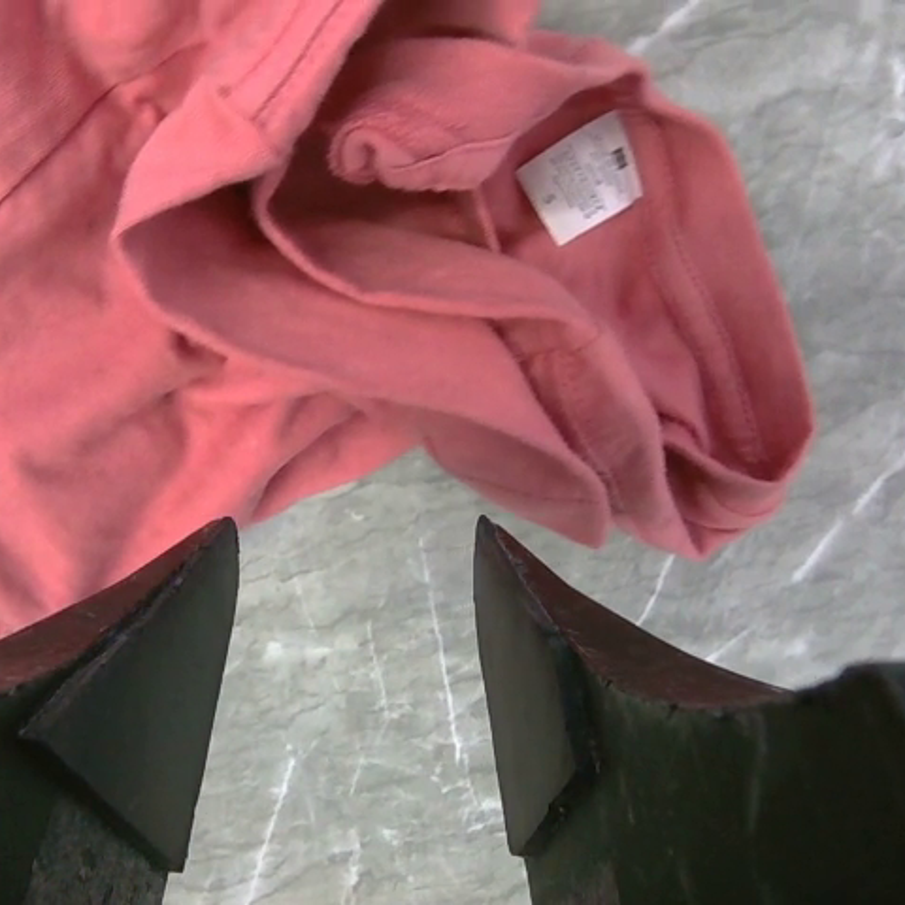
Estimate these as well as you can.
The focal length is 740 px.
[INFO] gripper opening for the white label: 1.3 in.
[INFO] viewer distance to the white label: 8.1 in.
